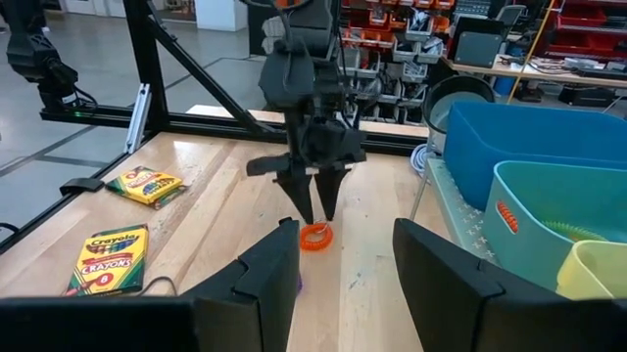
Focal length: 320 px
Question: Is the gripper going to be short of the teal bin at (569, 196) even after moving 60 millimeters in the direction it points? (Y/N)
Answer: Y

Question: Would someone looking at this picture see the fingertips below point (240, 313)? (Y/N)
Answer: N

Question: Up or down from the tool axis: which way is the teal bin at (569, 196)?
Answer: down

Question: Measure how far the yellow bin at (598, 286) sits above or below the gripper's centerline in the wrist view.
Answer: 43 millimeters down

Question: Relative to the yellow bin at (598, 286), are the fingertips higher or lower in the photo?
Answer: higher

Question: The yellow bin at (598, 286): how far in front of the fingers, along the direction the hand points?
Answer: 22 millimeters

